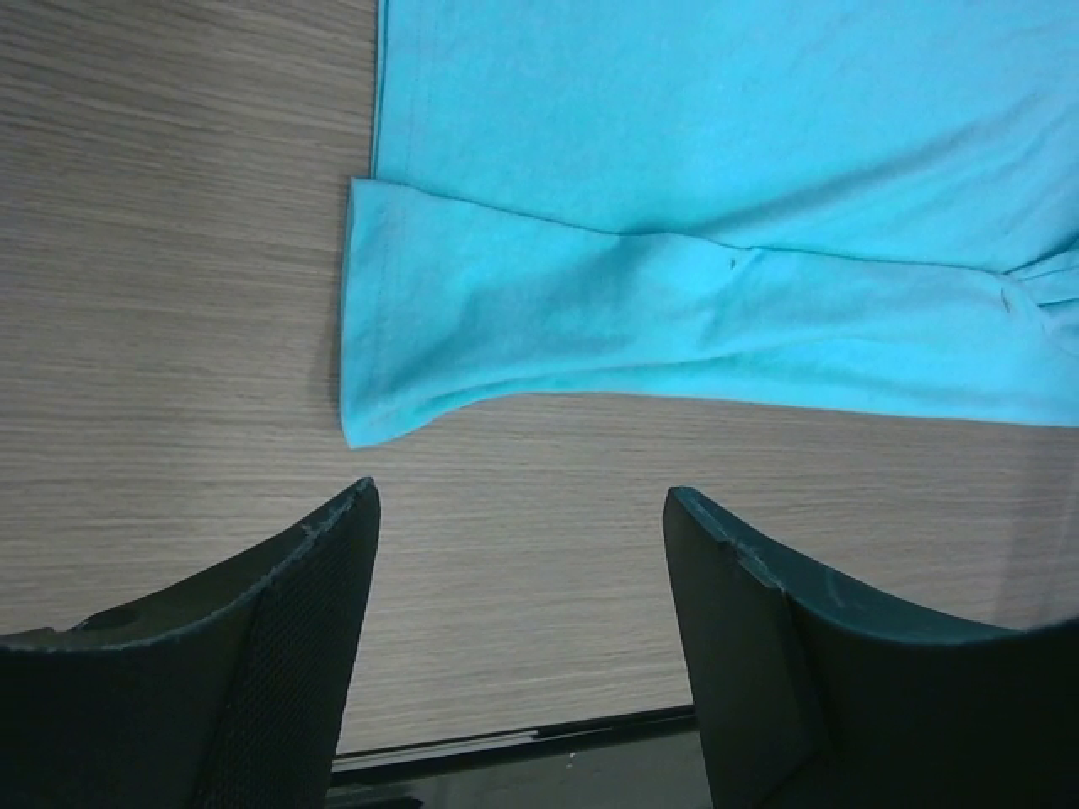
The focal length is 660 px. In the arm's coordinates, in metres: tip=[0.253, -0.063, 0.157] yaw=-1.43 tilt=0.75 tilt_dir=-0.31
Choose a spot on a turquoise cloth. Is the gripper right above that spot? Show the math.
Turquoise cloth: at (778, 201)
Where the gripper would land: (408, 388)
Offset right in the image ≈ 0.189 m
Offset up in the image ≈ 0.079 m
Image right, in the arm's axes = (cos(yaw), sin(yaw)) = (cos(-1.43), sin(-1.43)) = (0.140, -0.990)
Image up, in the arm's axes = (-sin(yaw), cos(yaw)) = (0.990, 0.140)
Move = offset right × image right + offset up × image up = 0.189 × (0.140, -0.990) + 0.079 × (0.990, 0.140) = (0.105, -0.176) m
Goal = tip + move = (0.253, -0.063) + (0.105, -0.176) = (0.358, -0.239) m
Length of the move = √(0.105² + (-0.176)²) = 0.205 m
Lined up (within 0.02 m)? 0.205 ≥ 0.02, so no
